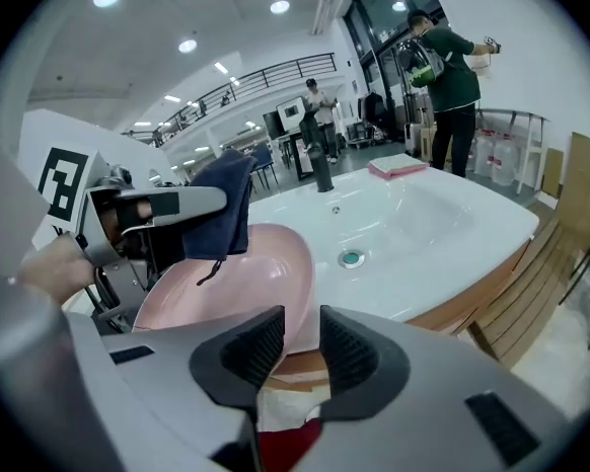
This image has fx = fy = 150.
camera to the spot at pixel (404, 120) distance pls
Roughly is fine.

2.5 m

Judging by depth only, is the spot at pixel (211, 108) nearer to the viewer than the spot at pixel (304, 173)?

no

What's the distance to the spot at pixel (259, 186) from the camera position? Roughly is fine.

2.9 m

Of the spot at pixel (442, 207) and the spot at pixel (161, 206), which sits deeper in the scene?

the spot at pixel (442, 207)

Are the camera and the spot at pixel (230, 167) separated by more than 0.27 m?

no

